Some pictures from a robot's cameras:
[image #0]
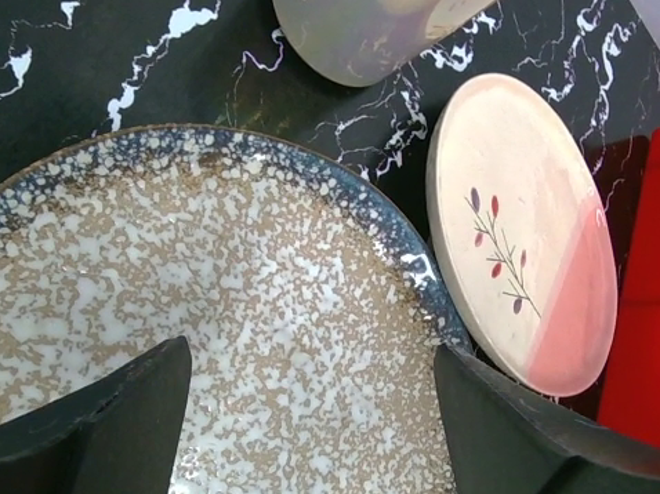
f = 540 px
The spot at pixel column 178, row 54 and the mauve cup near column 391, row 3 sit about 4 in from each other.
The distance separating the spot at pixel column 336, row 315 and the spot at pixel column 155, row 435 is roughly 6 in.
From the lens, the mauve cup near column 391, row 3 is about 9 in away.
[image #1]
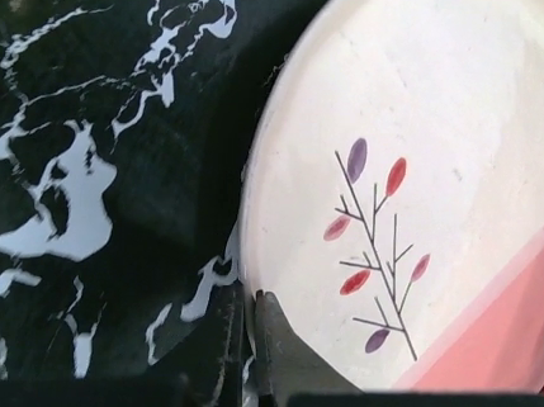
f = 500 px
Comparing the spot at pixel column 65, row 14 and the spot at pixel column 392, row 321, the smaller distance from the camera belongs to the spot at pixel column 65, row 14.
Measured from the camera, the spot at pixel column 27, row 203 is 5 in away.
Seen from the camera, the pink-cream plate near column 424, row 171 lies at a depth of 7 in.
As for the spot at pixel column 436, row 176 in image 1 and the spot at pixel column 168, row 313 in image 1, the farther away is the spot at pixel column 436, row 176 in image 1.
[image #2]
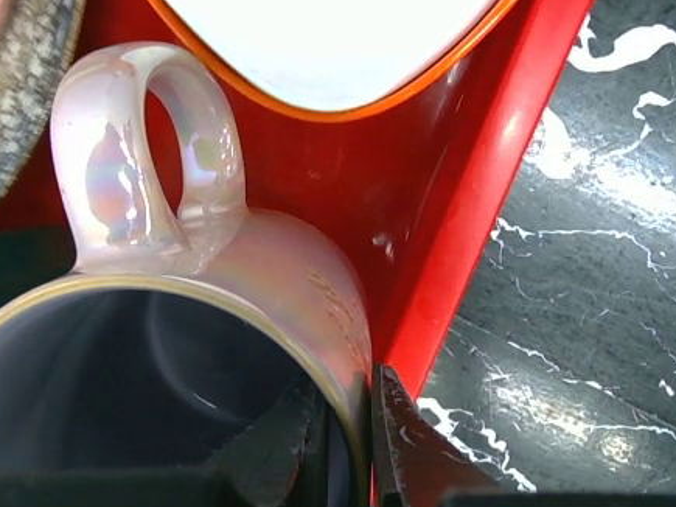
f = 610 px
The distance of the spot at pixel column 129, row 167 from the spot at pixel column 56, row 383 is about 2 in.
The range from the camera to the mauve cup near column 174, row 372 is 7 in.
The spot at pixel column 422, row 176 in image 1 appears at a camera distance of 7 in.
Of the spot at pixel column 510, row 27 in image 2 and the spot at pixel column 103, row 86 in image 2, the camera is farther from the spot at pixel column 510, row 27 in image 2.
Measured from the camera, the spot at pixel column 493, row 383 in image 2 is 10 in away.
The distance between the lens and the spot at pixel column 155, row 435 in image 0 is 4 in.
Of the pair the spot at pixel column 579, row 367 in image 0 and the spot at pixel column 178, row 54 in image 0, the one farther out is the spot at pixel column 579, row 367 in image 0.
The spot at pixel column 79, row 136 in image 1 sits 6 in from the camera.
